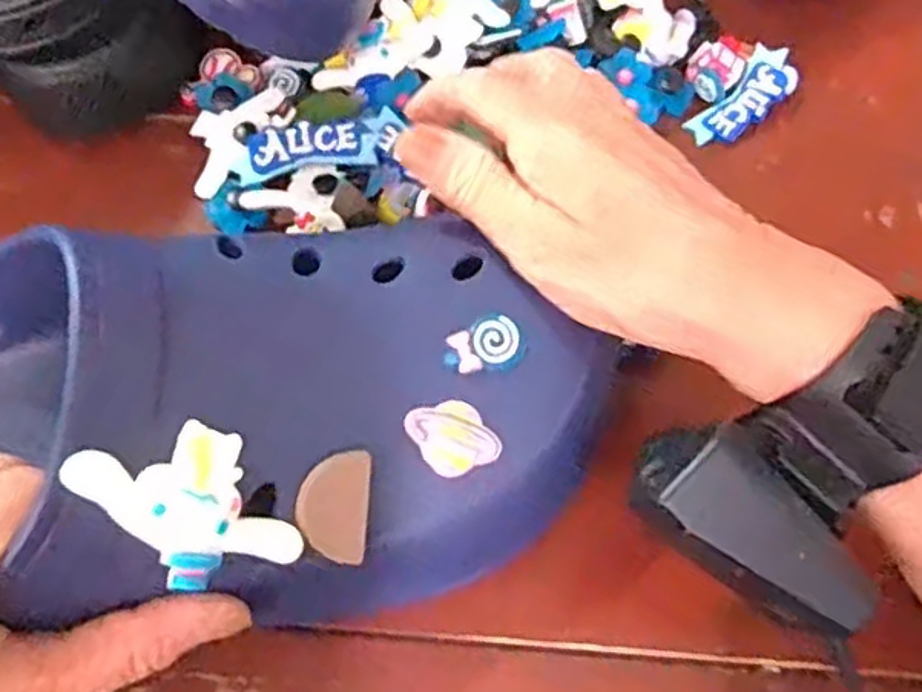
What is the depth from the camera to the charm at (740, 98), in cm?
41.6
